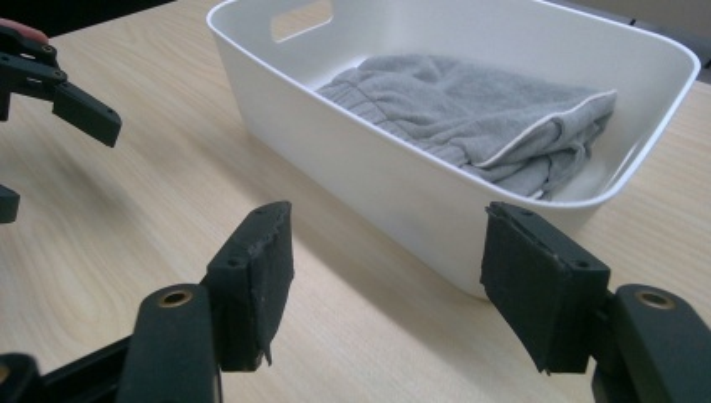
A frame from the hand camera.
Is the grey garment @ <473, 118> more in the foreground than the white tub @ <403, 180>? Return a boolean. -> False
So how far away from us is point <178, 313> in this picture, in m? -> 0.061 m
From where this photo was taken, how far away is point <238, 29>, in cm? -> 27.8 cm
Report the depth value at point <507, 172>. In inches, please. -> 9.2 in
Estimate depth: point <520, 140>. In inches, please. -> 8.8 in
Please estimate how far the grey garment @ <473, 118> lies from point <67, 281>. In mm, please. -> 284 mm
